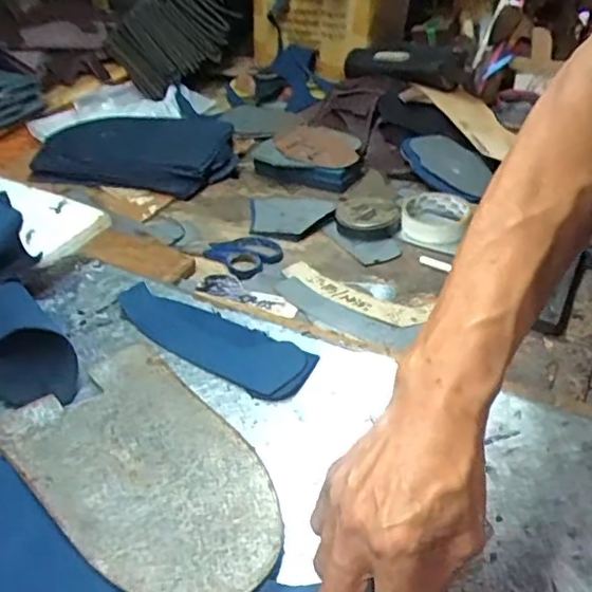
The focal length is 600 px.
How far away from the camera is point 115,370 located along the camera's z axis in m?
0.550

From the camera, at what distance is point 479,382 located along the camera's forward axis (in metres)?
0.324

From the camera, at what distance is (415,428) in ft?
1.065

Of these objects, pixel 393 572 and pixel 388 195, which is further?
pixel 388 195

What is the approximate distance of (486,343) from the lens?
32.7 cm

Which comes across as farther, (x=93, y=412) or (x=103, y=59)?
(x=103, y=59)

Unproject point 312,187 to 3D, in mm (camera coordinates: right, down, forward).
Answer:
(24, -157, 877)

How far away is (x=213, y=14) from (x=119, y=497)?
3.102 ft

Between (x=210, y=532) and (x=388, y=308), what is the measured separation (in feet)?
0.991

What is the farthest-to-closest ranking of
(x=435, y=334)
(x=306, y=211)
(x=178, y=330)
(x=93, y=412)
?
(x=306, y=211) > (x=178, y=330) > (x=93, y=412) > (x=435, y=334)

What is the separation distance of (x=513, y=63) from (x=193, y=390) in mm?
809

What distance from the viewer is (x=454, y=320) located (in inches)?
13.51

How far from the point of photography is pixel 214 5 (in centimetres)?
110.9

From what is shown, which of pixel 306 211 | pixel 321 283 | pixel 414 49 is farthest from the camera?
pixel 414 49

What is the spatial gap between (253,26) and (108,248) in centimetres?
65.4

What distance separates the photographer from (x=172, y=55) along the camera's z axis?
1086 millimetres

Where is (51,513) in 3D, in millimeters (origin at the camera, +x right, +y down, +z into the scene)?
(-174, 155, 430)

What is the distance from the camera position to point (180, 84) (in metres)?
1.113

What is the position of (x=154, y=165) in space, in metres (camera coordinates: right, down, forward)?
(-0.201, -0.186, 0.859)

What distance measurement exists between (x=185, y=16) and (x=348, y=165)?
461 mm

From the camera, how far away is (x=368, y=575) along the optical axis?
31.6 centimetres

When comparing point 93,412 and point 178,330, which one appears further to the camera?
point 178,330

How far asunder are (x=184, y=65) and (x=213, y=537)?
3.022 ft
